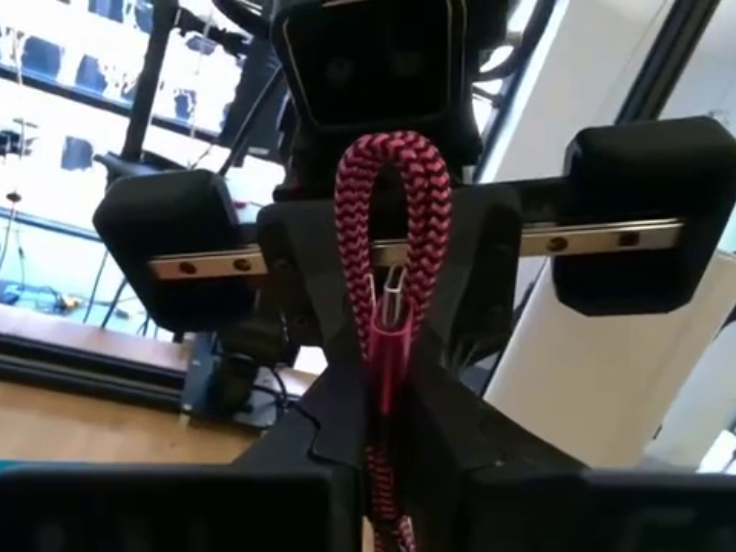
> The spot at (244, 273): less than 7.6 cm from camera? Write 1 for yes and 0 for no.
0
> how much behind the spot at (72, 382) is the spot at (59, 213)
236.8 cm
> Camera-to-spot at (549, 149) range?
314.2 cm
> For the log: distance between the spot at (54, 304) and the spot at (699, 480)?
270.4 cm
> please estimate depth for the spot at (57, 500)
3.4 cm
> Compared with the spot at (54, 304), is the spot at (699, 480) closer to the camera? Write 1 for yes and 0 for no.
1
